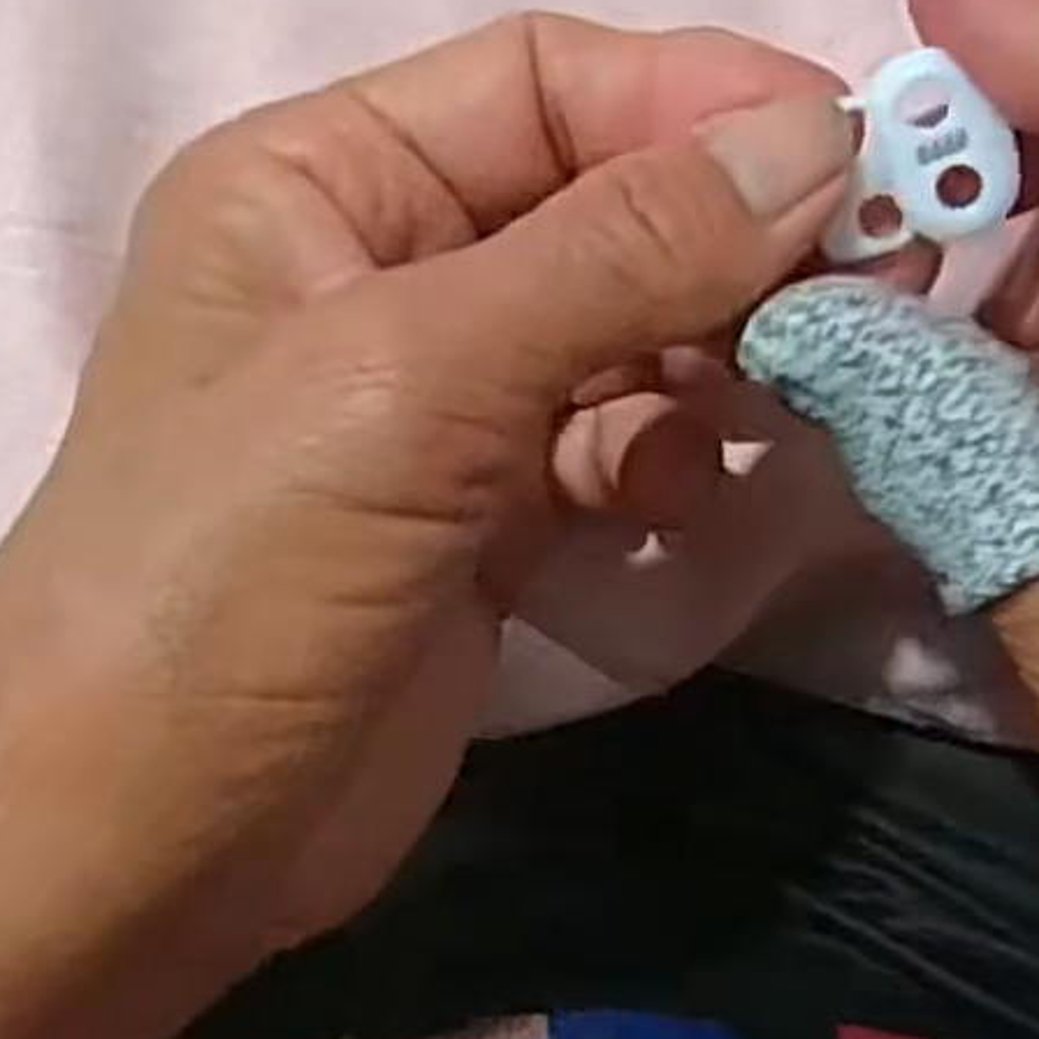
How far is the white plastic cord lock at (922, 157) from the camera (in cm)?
17.8
